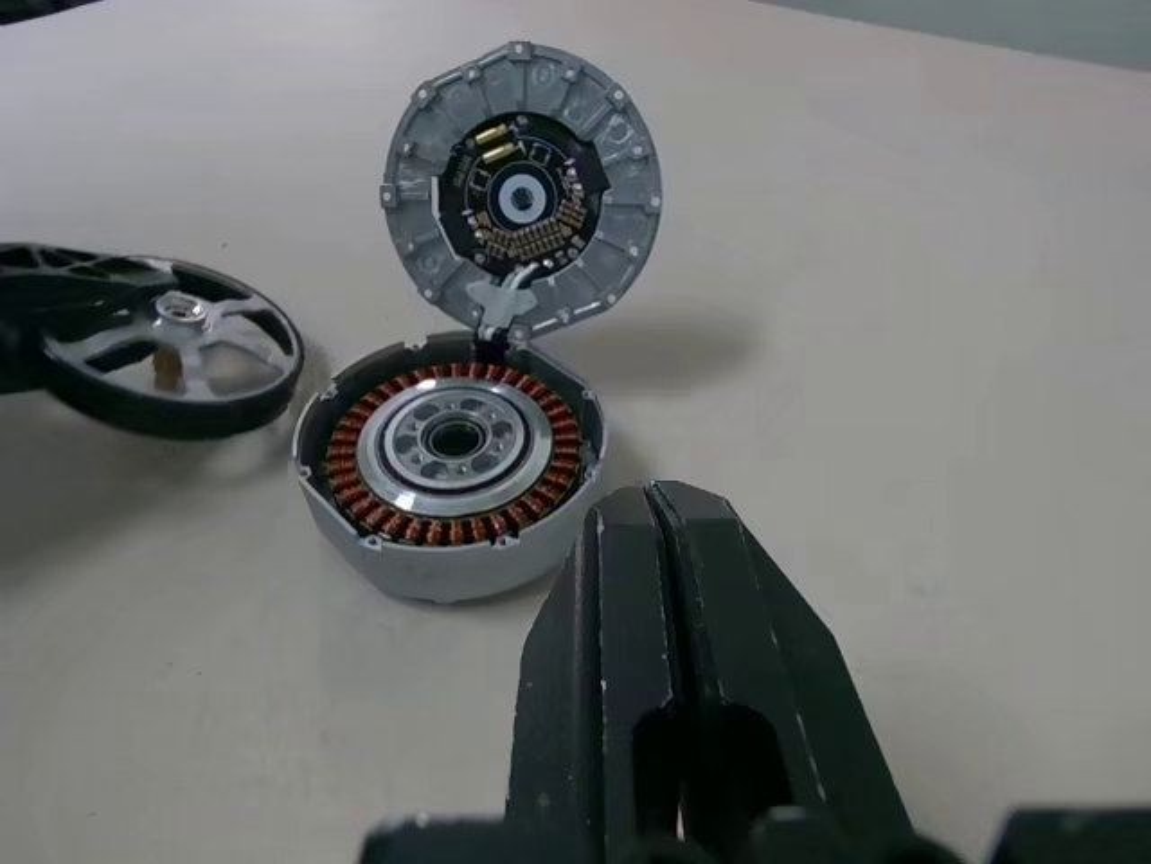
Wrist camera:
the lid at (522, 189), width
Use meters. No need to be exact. About 0.09 m
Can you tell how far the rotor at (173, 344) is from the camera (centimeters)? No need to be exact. About 23 cm
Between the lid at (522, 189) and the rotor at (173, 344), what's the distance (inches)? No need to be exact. About 5 in
